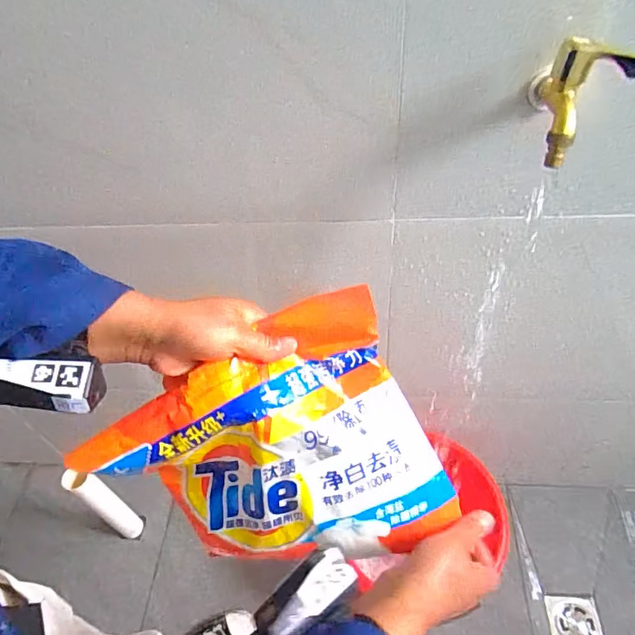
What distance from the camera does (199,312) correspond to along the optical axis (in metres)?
0.339

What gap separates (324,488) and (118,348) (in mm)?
191

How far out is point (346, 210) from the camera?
0.573m

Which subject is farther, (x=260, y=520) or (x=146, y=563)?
(x=146, y=563)

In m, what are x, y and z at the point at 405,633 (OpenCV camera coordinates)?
(0.058, 0.208, 0.313)

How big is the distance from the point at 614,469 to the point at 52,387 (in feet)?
4.113

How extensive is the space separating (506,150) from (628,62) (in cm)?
13.6

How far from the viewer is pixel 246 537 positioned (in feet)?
1.405

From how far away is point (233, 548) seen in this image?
1.436ft

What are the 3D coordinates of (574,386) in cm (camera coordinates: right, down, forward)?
(43.6, 11.7, 80.9)

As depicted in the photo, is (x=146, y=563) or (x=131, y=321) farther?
(x=146, y=563)

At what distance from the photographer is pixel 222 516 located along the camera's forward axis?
42.6cm

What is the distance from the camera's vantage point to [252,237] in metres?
0.615

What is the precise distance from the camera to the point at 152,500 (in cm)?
114.4

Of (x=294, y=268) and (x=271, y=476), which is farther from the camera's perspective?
(x=294, y=268)

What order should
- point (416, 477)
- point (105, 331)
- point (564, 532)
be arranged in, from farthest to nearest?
point (564, 532), point (416, 477), point (105, 331)

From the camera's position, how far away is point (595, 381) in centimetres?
79.5

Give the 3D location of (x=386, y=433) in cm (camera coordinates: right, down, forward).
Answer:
(5.7, 9.7, 39.6)

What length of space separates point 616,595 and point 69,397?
1167 mm

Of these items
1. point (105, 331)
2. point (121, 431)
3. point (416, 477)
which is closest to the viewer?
point (105, 331)

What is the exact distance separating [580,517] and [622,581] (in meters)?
0.135

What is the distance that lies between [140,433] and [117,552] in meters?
0.929

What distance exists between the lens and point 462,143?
0.489 metres
